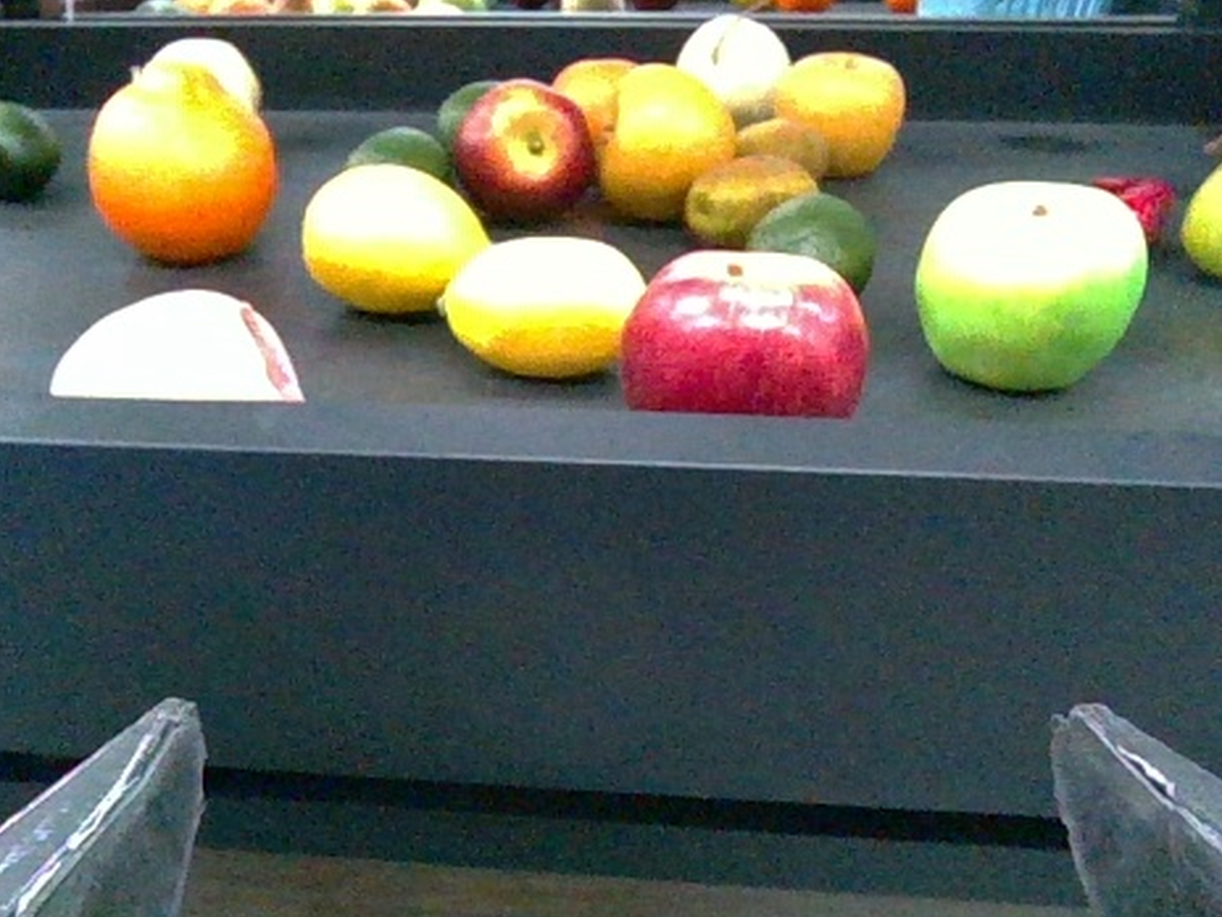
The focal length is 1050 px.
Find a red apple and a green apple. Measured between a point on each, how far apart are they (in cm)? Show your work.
Red apple: pixel (746, 335), depth ≈ 31.0 cm
Green apple: pixel (1028, 280), depth ≈ 36.7 cm
Offset in the image plane ≈ 11.5 cm
Depth offset = 36.7 - 31.0 = 5.7 cm
Straight-line distance = sqrt(offset in the image plane^2 + depth offset^2) = sqrt(11.5^2 + 5.7^2) = 12.8 cm
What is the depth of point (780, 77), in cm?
68.4
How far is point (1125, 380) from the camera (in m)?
0.408
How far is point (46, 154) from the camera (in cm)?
65.5
